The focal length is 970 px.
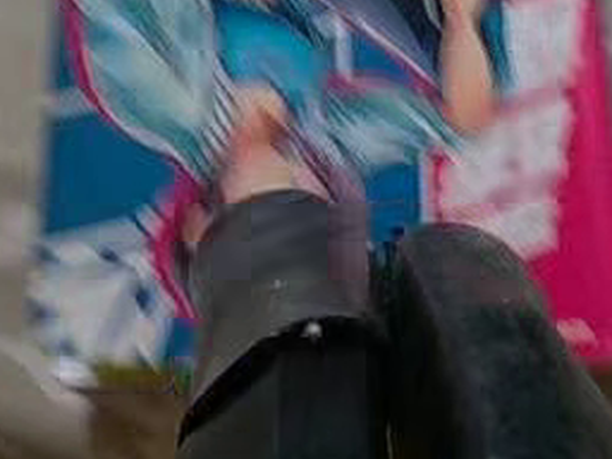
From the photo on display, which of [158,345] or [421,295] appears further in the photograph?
[158,345]

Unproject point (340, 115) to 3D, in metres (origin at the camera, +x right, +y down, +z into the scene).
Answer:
(0.009, -0.031, 0.266)

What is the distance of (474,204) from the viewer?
256 mm

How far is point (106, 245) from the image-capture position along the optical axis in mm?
264

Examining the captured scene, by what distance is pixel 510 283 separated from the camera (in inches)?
2.93

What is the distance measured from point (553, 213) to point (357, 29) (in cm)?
7.6

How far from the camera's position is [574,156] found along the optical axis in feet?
0.840

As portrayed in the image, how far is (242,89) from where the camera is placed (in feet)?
0.891

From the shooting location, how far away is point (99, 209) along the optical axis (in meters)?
0.267

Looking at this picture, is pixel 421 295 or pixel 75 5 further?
pixel 75 5

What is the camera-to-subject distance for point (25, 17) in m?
0.291

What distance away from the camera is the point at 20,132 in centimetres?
27.8

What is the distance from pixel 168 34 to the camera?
0.279m

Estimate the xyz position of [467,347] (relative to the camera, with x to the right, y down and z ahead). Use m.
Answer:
(0.011, 0.008, 0.066)

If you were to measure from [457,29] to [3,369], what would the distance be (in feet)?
0.518

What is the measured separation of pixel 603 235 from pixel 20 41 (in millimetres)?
178

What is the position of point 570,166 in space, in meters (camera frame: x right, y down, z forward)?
(0.070, -0.017, 0.256)

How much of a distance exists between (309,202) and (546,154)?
0.581 feet

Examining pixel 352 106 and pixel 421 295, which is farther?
pixel 352 106

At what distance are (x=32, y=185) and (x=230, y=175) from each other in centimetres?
5.8

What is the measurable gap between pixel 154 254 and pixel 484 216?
0.090 meters
